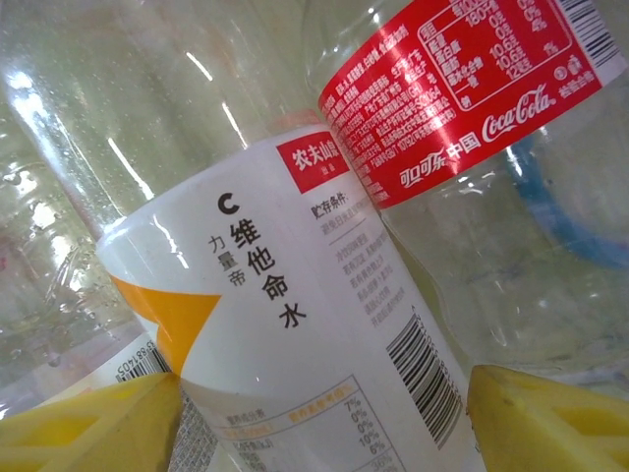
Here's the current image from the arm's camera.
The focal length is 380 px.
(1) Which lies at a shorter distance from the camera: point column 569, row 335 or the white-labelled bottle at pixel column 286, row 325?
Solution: the white-labelled bottle at pixel column 286, row 325
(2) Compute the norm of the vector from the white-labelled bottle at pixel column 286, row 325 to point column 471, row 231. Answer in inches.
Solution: 3.4 in
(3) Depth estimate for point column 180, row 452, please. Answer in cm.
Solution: 9.5 cm
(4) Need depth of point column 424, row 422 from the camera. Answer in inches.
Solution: 3.2 in
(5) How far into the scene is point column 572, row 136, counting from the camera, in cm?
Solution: 12.6 cm
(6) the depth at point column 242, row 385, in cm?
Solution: 7.6 cm
